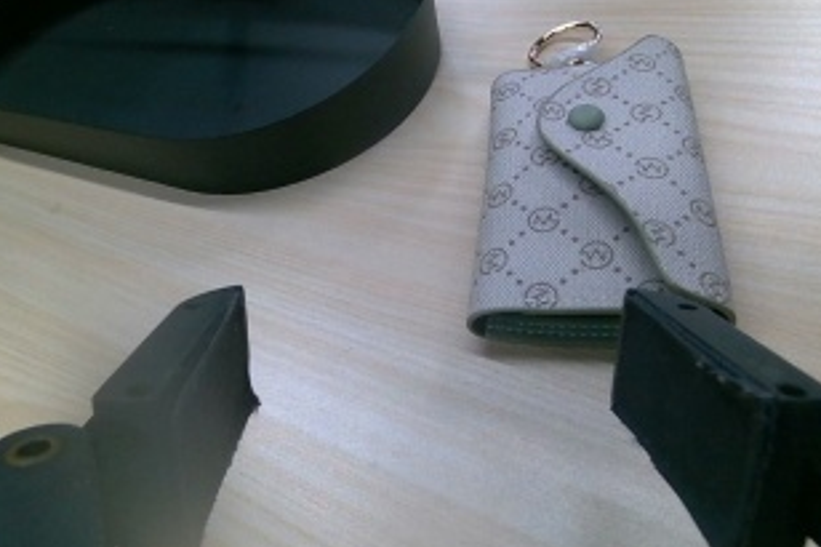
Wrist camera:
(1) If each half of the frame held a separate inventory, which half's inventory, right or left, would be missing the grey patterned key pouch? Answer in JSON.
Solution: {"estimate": "left"}
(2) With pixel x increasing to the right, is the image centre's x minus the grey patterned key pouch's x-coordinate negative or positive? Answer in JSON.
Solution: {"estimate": "negative"}
